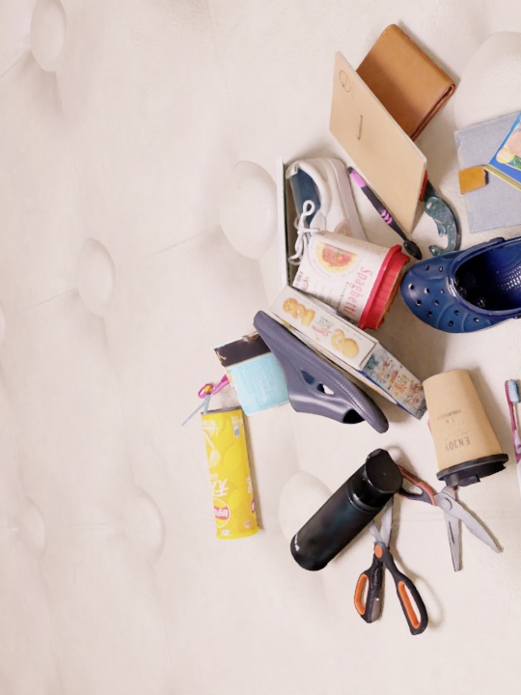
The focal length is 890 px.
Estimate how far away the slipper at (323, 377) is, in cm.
125.0
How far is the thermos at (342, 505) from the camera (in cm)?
128.1
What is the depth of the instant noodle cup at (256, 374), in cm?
136.5
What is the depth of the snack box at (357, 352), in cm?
116.1
